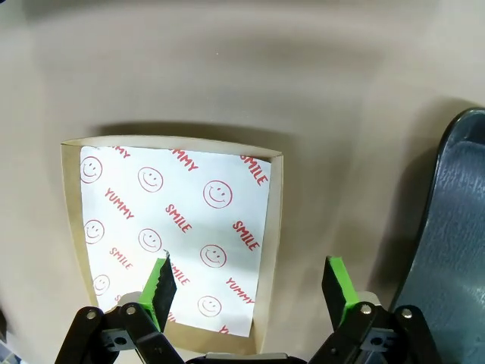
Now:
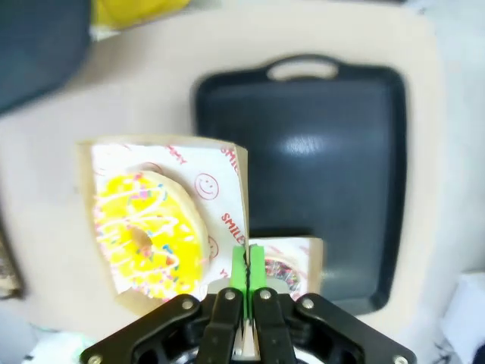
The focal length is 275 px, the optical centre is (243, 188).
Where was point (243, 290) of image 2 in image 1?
on the gripper
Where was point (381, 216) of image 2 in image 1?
out of view
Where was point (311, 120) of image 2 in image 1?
out of view
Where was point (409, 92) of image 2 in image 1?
out of view
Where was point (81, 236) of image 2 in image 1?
hidden
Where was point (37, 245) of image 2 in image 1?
[21, 293]
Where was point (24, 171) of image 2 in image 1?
out of view
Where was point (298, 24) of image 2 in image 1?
out of view
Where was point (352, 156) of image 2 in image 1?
out of view
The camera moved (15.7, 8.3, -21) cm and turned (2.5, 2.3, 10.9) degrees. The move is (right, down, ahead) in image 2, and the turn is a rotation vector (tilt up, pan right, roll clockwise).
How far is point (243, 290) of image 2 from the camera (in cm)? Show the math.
Same point in image 1: it moves with the camera, so can't triangulate
Depth by eye ≈ 11.4 cm
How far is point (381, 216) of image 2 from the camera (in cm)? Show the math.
Same point in image 1: out of view, so can't triangulate
Depth by eye ≈ 37.6 cm
